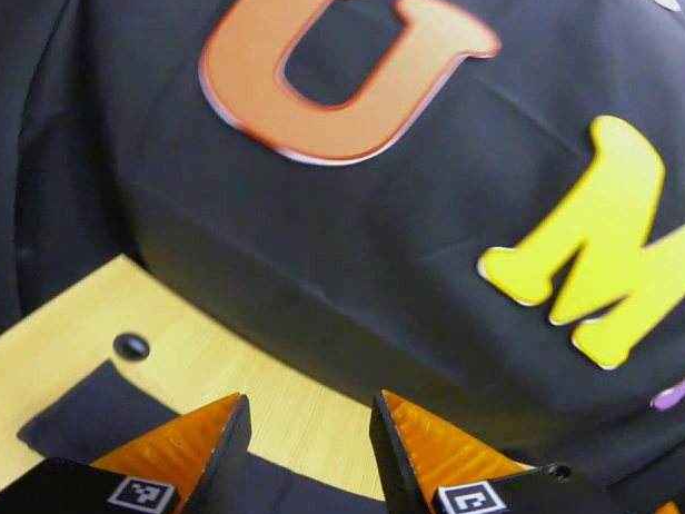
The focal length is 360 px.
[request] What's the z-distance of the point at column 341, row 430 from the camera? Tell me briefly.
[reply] The point at column 341, row 430 sits about 530 mm away.
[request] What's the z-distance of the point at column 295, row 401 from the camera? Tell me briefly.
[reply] The point at column 295, row 401 sits about 534 mm away.
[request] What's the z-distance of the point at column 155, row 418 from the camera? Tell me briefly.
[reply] The point at column 155, row 418 sits about 358 mm away.
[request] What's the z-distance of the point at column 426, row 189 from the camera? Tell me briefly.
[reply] The point at column 426, row 189 sits about 402 mm away.
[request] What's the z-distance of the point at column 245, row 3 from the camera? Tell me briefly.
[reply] The point at column 245, row 3 sits about 337 mm away.
